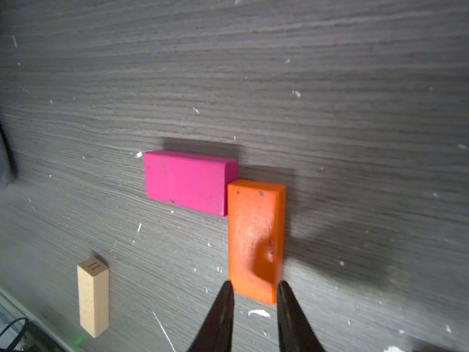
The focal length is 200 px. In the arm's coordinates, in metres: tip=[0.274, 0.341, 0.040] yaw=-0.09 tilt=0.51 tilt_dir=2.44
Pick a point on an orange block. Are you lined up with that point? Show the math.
Orange block: at (255, 238)
Spot straight below the gripper: (265, 281)
Offset right in the image ≈ -0.005 m
Offset up in the image ≈ 0.021 m
Image right, in the arm's axes = (cos(yaw), sin(yaw)) = (cos(-0.09), sin(-0.09)) = (0.996, -0.090)
Image up, in the arm's axes = (-sin(yaw), cos(yaw)) = (0.090, 0.996)
Move = offset right * image right + offset up * image up = -0.005 * (0.996, -0.090) + 0.021 * (0.090, 0.996) = (-0.003, 0.021) m
New position = tip + move = (0.274, 0.341) + (-0.003, 0.021) = (0.271, 0.362) m
Length of the move = sqrt((-0.003)^2 + 0.021^2) = 0.021 m
Lined up (within 0.02 m)? 0.021 >= 0.02, so no
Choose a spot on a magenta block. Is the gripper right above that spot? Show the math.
Magenta block: at (185, 183)
Spot straight below the gripper: (265, 281)
Offset right in the image ≈ -0.049 m
Offset up in the image ≈ 0.044 m
Image right, in the arm's axes = (cos(yaw), sin(yaw)) = (cos(-0.09), sin(-0.09)) = (0.996, -0.090)
Image up, in the arm's axes = (-sin(yaw), cos(yaw)) = (0.090, 0.996)
Move = offset right * image right + offset up * image up = -0.049 * (0.996, -0.090) + 0.044 * (0.090, 0.996) = (-0.045, 0.048) m
New position = tip + move = (0.274, 0.341) + (-0.045, 0.048) = (0.229, 0.389) m
Length of the move = sqrt((-0.045)^2 + 0.048^2) = 0.066 m
Lined up (within 0.02 m)? 0.066 >= 0.02, so no
